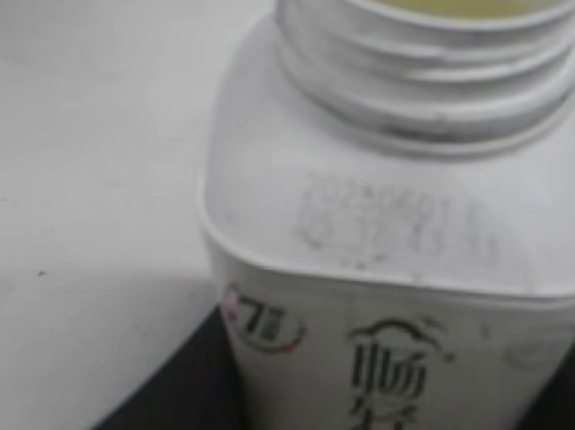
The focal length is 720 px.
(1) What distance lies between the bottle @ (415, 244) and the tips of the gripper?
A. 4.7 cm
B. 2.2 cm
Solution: A.
